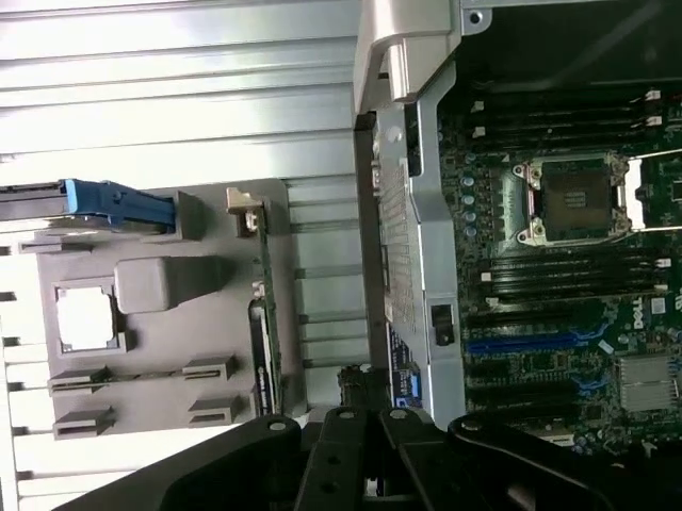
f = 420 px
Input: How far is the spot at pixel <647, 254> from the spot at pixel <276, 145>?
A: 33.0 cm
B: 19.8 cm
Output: A: 33.0 cm
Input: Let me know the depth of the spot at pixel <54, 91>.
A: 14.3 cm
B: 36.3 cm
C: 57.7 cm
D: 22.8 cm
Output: B: 36.3 cm
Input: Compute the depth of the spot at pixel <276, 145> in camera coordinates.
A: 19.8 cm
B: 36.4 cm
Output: B: 36.4 cm
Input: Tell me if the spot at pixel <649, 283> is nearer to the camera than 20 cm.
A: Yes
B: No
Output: B: No
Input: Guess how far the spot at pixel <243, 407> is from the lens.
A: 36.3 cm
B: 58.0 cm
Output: A: 36.3 cm
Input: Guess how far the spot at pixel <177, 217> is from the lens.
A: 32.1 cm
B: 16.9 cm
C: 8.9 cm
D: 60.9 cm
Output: A: 32.1 cm
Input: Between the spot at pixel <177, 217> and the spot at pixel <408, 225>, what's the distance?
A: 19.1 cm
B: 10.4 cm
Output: A: 19.1 cm
